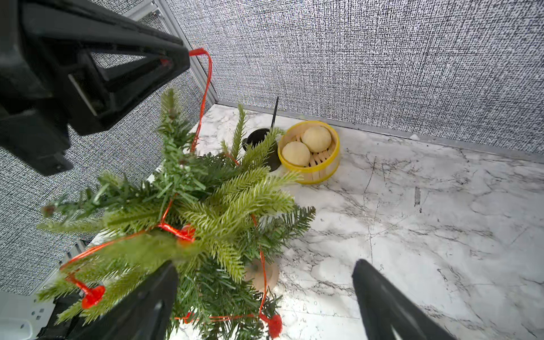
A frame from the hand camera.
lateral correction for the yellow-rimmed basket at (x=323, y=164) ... Right 5.5 inches
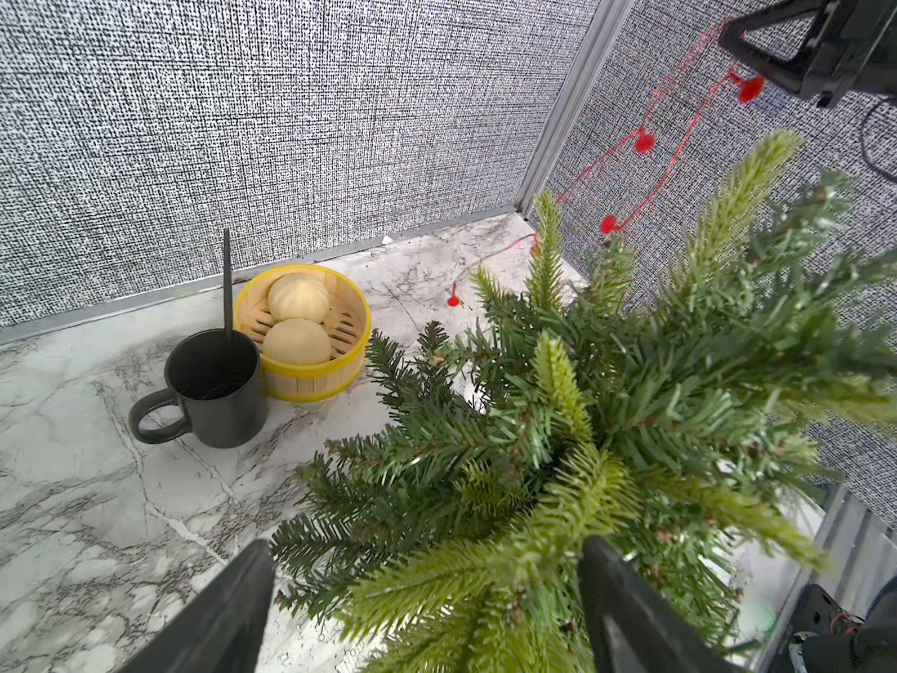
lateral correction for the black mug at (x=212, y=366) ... Left 8.3 inches
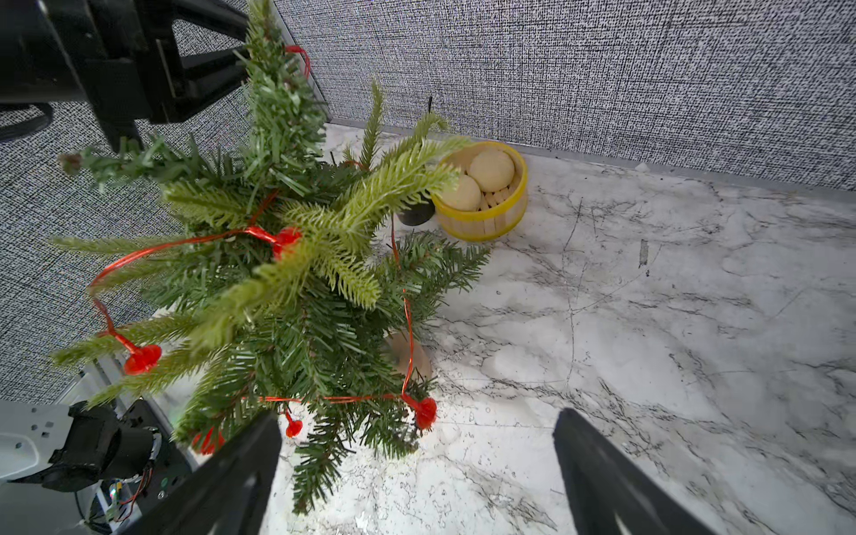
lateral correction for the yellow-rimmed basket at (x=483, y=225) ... Right 4.0 inches
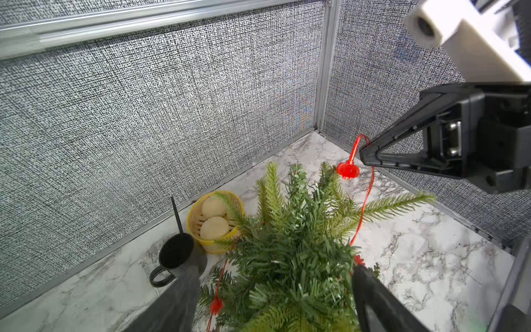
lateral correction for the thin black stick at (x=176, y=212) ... Left 8.7 inches
